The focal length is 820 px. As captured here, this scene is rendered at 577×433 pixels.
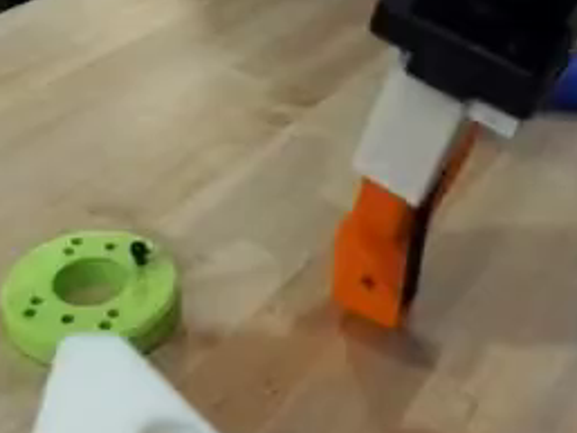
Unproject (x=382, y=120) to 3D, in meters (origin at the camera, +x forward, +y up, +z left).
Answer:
(0.322, 0.038, -0.037)

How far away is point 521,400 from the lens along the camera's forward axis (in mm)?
383

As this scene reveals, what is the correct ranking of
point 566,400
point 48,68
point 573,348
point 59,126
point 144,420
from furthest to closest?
point 48,68, point 59,126, point 573,348, point 566,400, point 144,420

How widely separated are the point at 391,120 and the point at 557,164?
27.0 cm

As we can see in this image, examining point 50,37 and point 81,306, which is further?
point 50,37

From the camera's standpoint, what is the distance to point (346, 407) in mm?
376

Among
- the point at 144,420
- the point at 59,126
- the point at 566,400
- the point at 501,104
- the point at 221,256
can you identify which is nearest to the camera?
the point at 144,420

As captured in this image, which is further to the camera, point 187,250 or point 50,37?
point 50,37

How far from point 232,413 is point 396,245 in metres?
0.109

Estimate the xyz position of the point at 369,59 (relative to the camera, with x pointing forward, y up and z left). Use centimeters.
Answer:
(67.4, 12.8, -6.6)

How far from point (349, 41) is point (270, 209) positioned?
25.5 centimetres

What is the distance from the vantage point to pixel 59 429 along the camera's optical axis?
0.366 feet

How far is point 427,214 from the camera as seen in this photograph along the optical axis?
38.0 centimetres

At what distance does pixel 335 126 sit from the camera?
0.585m

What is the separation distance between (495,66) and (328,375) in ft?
0.577

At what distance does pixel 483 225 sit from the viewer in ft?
1.615

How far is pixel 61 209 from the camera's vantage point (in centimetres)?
49.6

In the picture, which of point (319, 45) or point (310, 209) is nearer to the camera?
point (310, 209)

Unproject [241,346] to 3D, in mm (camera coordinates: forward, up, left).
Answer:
(406, -65, 24)

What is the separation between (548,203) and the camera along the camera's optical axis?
514 mm

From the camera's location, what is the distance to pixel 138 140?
0.561 meters

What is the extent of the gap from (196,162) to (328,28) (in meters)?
0.242

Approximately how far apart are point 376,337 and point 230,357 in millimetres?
75
